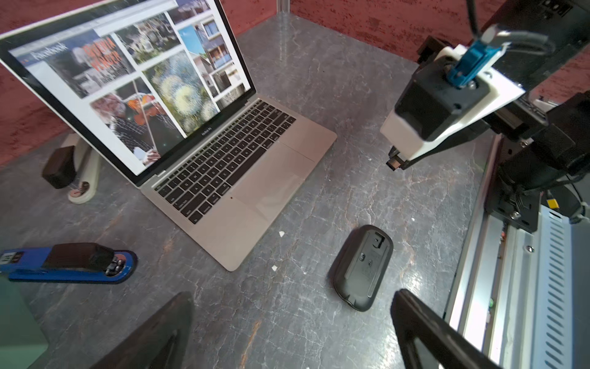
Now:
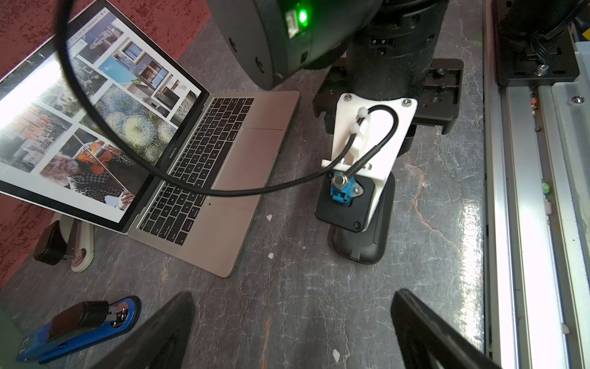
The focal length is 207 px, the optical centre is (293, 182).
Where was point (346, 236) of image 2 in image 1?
[347, 281]
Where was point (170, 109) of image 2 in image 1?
[219, 92]
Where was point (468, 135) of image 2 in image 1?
[453, 238]
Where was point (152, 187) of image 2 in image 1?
[177, 154]
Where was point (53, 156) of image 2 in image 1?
[107, 92]
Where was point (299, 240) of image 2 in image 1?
[303, 265]
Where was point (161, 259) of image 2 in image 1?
[169, 227]
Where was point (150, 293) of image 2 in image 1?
[149, 256]
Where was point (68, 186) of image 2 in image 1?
[109, 125]
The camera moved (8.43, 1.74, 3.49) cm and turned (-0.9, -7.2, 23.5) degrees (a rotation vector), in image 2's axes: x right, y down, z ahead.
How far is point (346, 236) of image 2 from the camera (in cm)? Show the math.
Match in image 1: (347, 281)
Lens distortion: small, but non-square pixels can throw off triangulation
Estimated depth ≈ 21.4 cm
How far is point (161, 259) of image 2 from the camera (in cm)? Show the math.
Match in image 1: (169, 227)
Lens distortion: small
Corrected for the turn = (169, 227) rotated by (0.9, 7.2, -23.5) degrees = (227, 259)
Disparity in x = 227 - 161 = 66 px
Pixels from centre = 227 - 293 = -66 px
Depth = (focal length * move right - pixels from centre * move ahead) / disparity = (207 * 8.43 - (-66) * 3.49) / 66 = (1745.01 - (-230.34)) / 66 = 1975.35 / 66 = 29.9 cm
